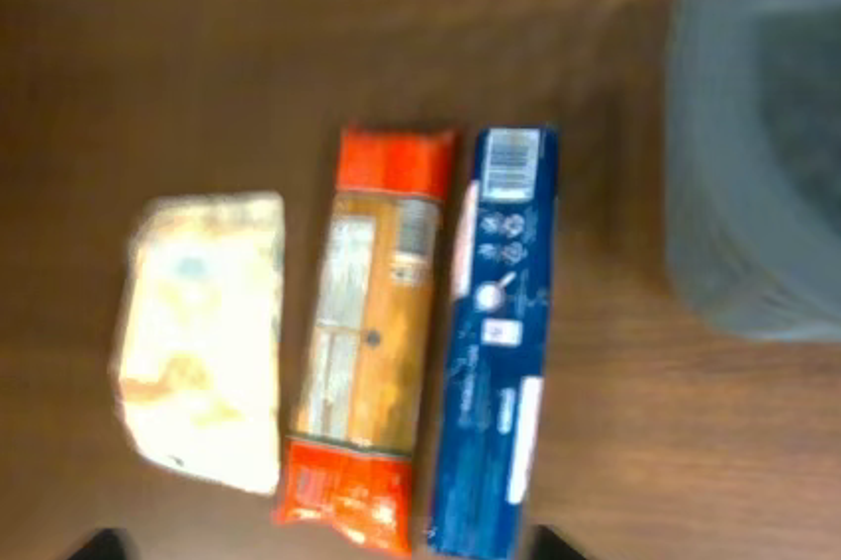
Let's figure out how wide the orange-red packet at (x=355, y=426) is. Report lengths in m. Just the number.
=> 0.080
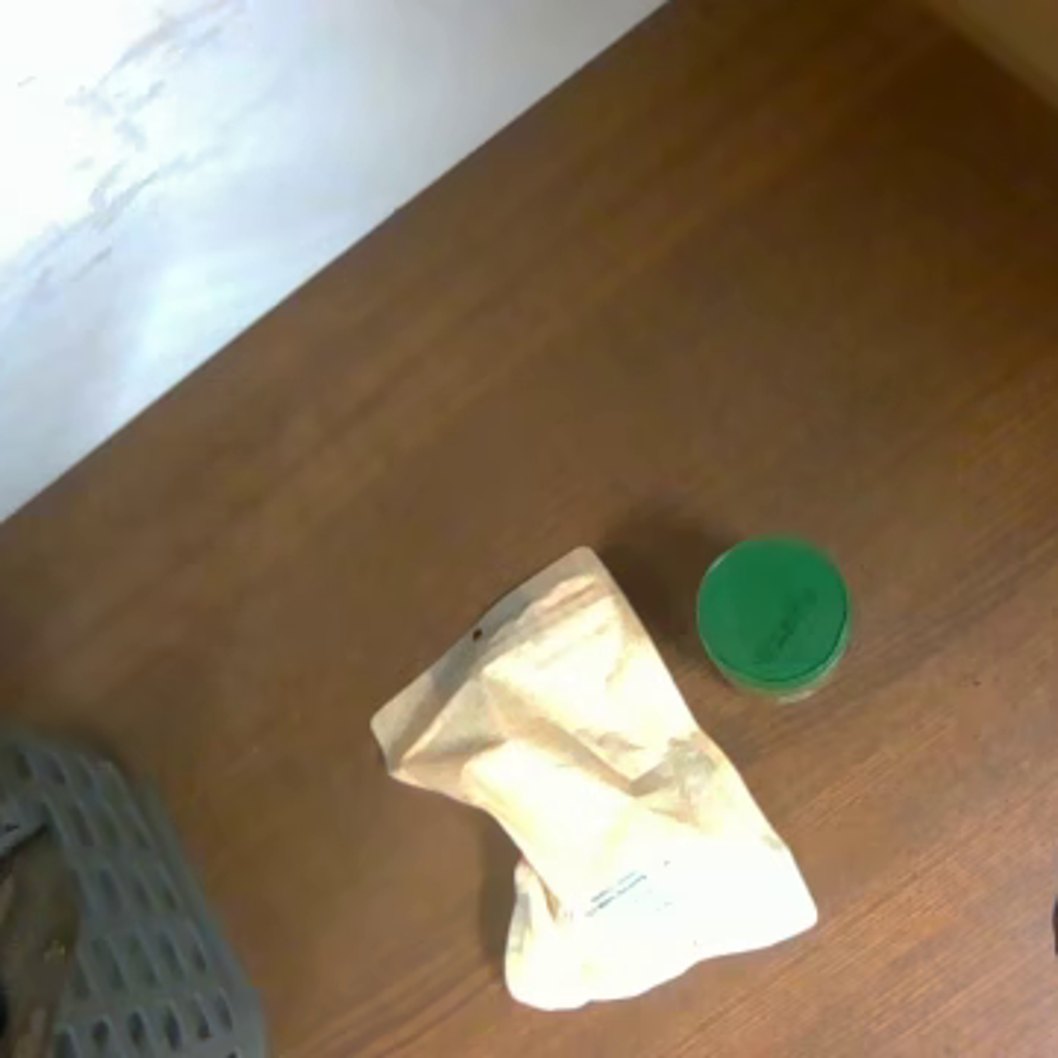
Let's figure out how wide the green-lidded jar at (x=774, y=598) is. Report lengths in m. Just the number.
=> 0.064
